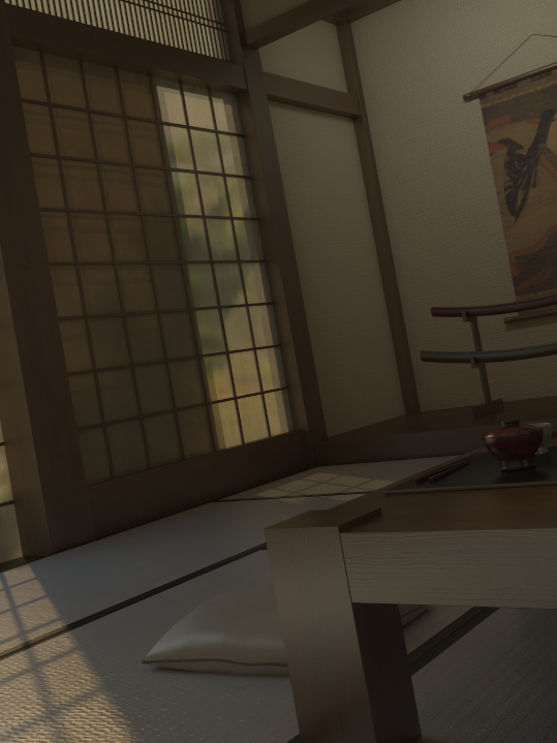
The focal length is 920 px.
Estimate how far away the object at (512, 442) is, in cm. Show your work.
Endpoints: (482, 439), (542, 439)
True span ~ 10.3 cm
Apparent span = 542 - 482 = 60 px
Distance = focal length * true span / apparent span = 920 * 10.3 / 60 = 157.9 cm
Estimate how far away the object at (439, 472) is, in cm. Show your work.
Endpoints: (416, 483), (469, 462)
True span ~ 10.4 cm
Apparent span = sqrt((469 - 416)**2 + (483 - 462)**2) = 57 px
Distance = focal length * true span / apparent span = 920 * 10.4 / 57 = 167.9 cm
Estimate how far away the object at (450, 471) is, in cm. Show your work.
Endpoints: (428, 480), (469, 463)
True span ~ 8.1 cm
Apparent span = sqrt((469 - 428)**2 + (480 - 463)**2) = 44 px
Distance = focal length * true span / apparent span = 920 * 8.1 / 44 = 169.4 cm
